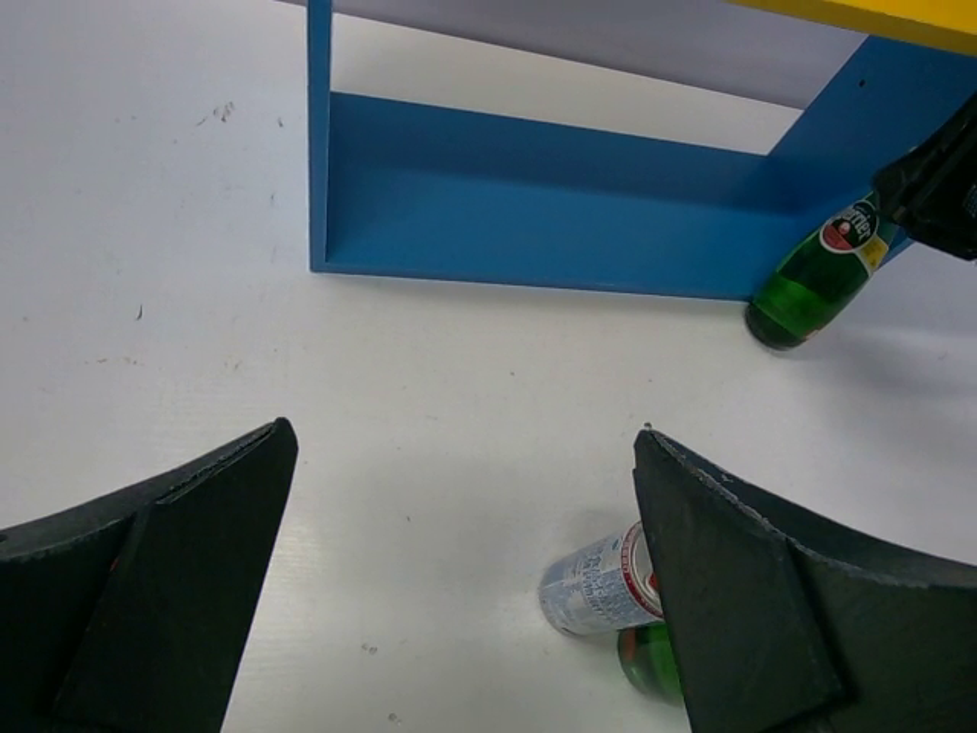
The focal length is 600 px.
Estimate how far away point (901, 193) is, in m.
0.396
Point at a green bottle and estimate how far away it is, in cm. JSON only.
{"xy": [832, 263], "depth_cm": 48.7}
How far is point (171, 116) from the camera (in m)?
0.514
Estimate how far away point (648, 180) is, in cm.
61.2
